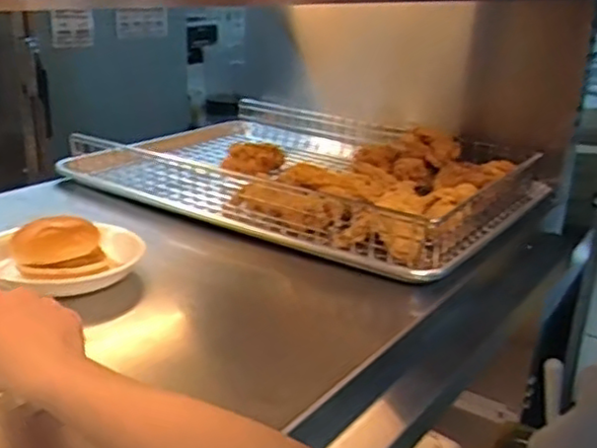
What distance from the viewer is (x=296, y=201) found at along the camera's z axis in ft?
2.853

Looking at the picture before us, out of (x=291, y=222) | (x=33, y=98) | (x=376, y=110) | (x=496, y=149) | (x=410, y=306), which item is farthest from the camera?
(x=33, y=98)

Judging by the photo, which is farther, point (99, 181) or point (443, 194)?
point (99, 181)

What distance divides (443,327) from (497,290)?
0.118 m

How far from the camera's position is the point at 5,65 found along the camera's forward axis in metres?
1.975

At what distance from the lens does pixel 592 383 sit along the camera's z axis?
3.493ft

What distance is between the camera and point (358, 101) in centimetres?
147.1

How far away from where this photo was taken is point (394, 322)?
0.810 m

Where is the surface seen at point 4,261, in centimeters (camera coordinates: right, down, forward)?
(-30.5, 3.8, 72.7)

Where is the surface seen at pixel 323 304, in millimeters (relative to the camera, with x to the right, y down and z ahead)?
(31, 101, 864)

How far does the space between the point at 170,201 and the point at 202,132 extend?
453mm

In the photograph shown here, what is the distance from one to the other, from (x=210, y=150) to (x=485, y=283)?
0.544 metres

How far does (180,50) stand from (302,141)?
4.029 feet

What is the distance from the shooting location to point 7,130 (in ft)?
6.737

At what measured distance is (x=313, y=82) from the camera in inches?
57.84

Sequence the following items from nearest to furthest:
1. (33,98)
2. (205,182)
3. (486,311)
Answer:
(205,182) < (486,311) < (33,98)

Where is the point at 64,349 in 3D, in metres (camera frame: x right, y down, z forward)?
(-0.162, 0.087, 0.483)

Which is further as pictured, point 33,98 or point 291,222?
point 33,98

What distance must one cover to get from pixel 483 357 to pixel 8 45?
153.3cm

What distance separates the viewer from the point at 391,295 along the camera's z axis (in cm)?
78.0

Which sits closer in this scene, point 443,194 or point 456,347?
point 443,194

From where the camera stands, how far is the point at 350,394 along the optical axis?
1.318m

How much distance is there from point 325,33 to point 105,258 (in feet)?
2.609
